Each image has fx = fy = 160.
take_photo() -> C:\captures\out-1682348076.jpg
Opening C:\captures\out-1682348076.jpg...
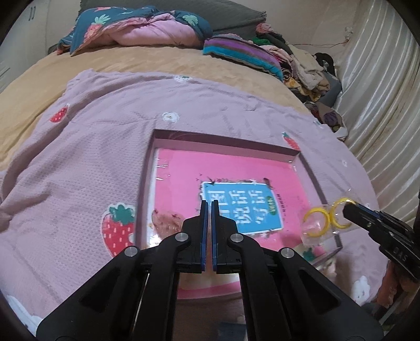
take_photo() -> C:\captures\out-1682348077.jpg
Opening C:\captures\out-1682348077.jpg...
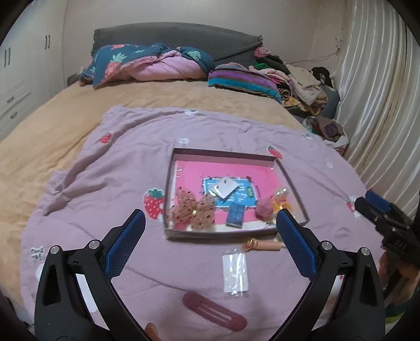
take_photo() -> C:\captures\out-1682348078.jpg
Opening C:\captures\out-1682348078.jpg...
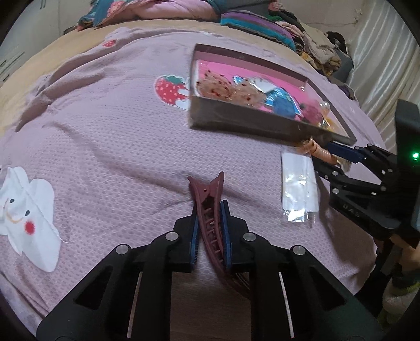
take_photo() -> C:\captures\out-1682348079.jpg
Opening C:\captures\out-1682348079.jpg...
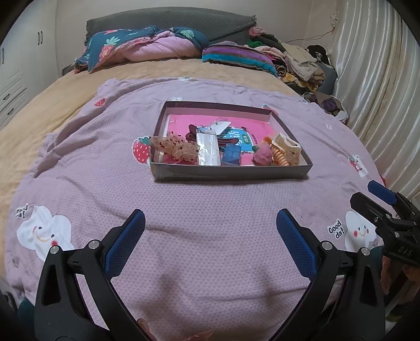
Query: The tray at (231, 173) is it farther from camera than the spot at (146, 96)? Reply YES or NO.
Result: NO
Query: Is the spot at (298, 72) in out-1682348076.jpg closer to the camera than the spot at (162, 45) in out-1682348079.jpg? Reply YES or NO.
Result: NO
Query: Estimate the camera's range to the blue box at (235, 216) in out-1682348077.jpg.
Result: 29.5 centimeters
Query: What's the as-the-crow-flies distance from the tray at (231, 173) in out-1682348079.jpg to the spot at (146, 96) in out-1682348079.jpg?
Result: 37.6 centimeters
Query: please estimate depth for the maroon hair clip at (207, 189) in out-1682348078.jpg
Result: 12.1 centimeters
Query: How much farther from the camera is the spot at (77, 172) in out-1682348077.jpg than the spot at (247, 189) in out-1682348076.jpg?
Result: 4.4 centimeters
